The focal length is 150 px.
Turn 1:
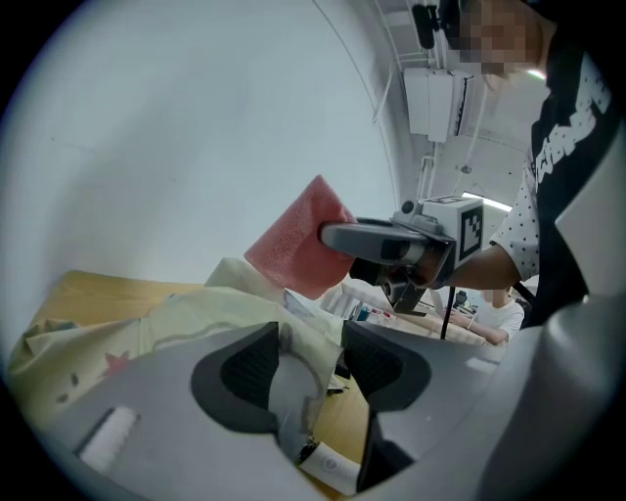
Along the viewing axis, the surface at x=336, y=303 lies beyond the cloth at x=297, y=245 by 98.1 cm.
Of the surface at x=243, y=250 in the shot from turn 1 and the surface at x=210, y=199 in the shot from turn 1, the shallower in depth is the surface at x=210, y=199 in the shot from turn 1.
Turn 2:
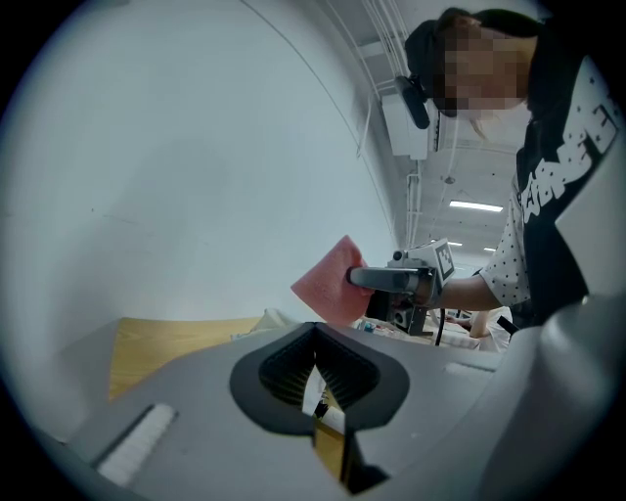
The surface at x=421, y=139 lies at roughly 136.9 cm from the camera.
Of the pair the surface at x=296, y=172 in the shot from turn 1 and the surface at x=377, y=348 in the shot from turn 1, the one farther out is the surface at x=296, y=172 in the shot from turn 1.
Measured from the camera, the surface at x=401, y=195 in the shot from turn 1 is 256.3 cm away.
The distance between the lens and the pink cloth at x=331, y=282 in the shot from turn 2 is 18.3 cm.
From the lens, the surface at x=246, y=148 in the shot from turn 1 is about 35.3 cm away.
